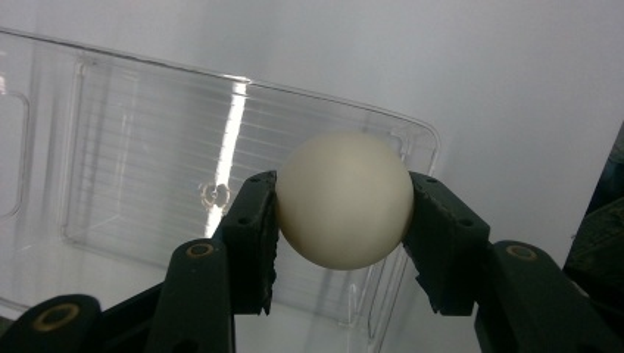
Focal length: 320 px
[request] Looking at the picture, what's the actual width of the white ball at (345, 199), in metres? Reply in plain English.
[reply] The real width of the white ball at (345, 199) is roughly 0.038 m.
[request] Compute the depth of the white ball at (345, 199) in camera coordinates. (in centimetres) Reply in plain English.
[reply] The camera sees the white ball at (345, 199) at a depth of 8.3 cm.
